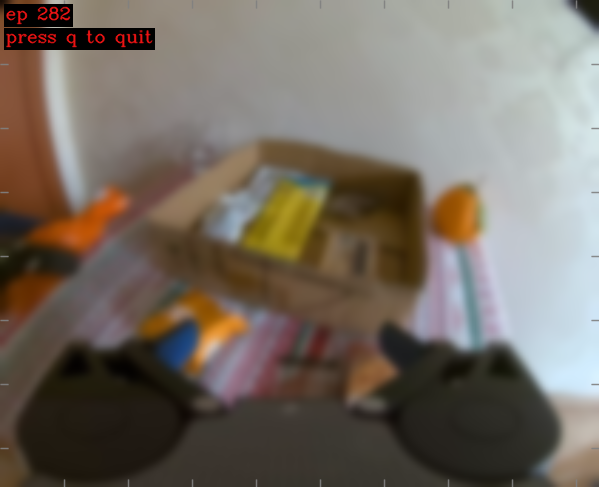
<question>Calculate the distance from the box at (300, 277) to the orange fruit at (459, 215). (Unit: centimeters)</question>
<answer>~27.2 cm</answer>
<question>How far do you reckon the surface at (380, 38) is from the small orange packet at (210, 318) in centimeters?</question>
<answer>~42.9 cm</answer>
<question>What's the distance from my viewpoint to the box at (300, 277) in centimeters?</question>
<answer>~20.3 cm</answer>
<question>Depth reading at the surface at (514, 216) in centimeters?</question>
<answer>~37.3 cm</answer>
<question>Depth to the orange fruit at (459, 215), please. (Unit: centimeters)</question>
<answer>~33.3 cm</answer>
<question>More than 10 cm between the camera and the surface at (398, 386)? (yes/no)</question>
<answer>No</answer>
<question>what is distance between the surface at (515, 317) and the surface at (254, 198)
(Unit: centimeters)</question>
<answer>~62.7 cm</answer>
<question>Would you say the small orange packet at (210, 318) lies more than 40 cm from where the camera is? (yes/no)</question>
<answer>No</answer>
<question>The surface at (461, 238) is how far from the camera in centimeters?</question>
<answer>~34.7 cm</answer>
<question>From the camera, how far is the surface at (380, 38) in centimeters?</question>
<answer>~30.0 cm</answer>
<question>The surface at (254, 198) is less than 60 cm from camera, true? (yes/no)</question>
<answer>Yes</answer>
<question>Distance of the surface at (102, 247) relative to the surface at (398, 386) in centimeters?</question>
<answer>~37.2 cm</answer>
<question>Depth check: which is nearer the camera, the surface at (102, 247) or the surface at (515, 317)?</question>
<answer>The surface at (102, 247)</answer>
